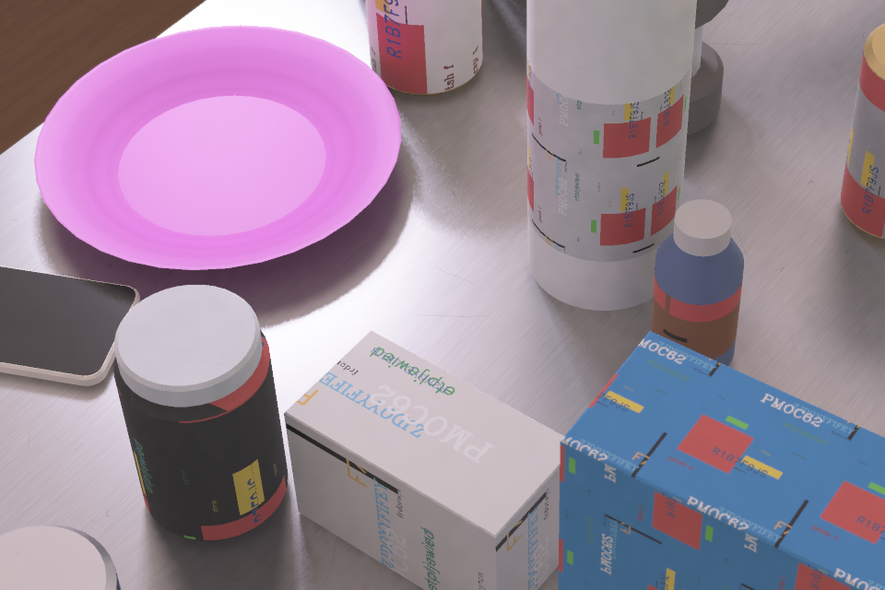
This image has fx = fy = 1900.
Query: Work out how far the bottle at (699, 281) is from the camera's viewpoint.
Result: 39.4 inches
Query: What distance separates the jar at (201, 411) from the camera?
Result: 35.9 inches
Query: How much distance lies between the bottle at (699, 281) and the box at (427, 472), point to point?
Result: 7.6 inches
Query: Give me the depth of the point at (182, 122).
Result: 47.8 inches
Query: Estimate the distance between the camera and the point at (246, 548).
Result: 38.7 inches
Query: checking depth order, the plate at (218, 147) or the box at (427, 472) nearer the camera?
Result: the box
